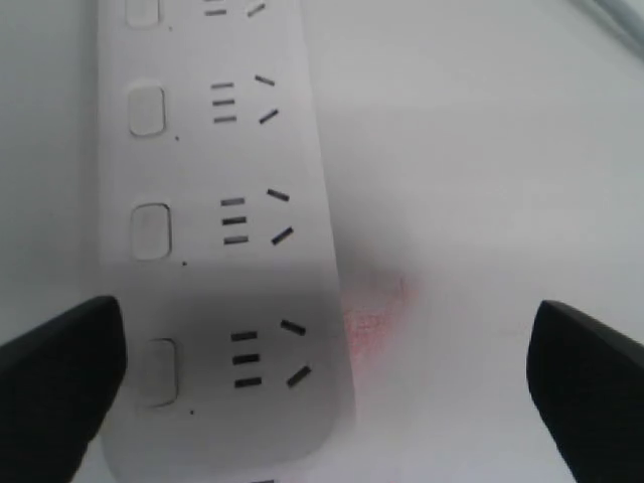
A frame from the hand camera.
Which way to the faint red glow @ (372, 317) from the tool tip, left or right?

Relative to my fingers, the faint red glow @ (372, 317) is on my right.

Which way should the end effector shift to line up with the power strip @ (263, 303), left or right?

Relative to the end effector, the power strip @ (263, 303) falls on the left.

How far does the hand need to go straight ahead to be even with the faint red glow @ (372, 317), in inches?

Looking down the gripper's axis, the fingertips are behind the faint red glow @ (372, 317) by 2.3 in.

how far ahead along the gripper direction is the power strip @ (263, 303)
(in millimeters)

Along the tool axis, the power strip @ (263, 303) sits beyond the tool tip by 33 mm.

